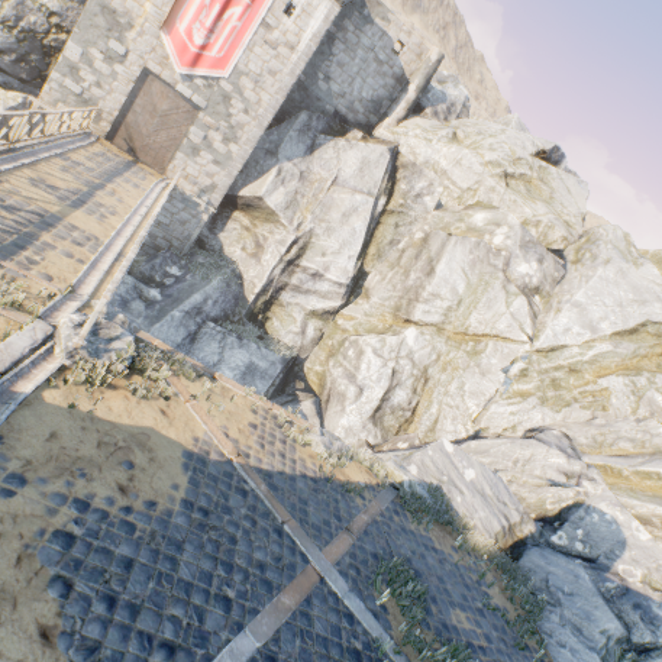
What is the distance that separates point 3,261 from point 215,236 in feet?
57.0

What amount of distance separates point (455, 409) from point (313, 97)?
755 inches

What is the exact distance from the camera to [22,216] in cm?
1097

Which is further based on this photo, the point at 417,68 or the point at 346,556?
the point at 417,68

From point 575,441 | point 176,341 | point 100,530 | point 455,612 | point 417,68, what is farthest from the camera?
point 417,68

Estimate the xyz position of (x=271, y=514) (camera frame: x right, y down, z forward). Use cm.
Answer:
(-94, 298, 776)

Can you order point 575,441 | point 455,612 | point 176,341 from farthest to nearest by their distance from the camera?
point 176,341 → point 575,441 → point 455,612

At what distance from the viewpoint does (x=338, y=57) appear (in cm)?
2569

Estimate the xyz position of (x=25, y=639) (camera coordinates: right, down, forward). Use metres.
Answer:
(-2.74, 2.77, 4.45)

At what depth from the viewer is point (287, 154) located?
2583cm

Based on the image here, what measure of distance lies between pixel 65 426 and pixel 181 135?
806 inches

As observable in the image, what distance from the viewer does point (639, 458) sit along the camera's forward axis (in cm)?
1542

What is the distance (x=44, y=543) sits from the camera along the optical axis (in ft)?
17.2

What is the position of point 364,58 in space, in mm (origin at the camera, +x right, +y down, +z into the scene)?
(1978, -15736, 25982)

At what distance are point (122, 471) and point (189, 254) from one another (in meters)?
20.6

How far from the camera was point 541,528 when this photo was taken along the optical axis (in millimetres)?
13039

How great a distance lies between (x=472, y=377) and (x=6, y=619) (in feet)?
60.2

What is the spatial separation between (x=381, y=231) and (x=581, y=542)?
59.7 ft

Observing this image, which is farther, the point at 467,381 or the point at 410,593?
the point at 467,381

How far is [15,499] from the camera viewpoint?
5.47m

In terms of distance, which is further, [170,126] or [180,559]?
[170,126]

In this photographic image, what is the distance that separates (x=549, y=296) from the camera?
858 inches

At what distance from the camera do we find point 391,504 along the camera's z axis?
1030 cm
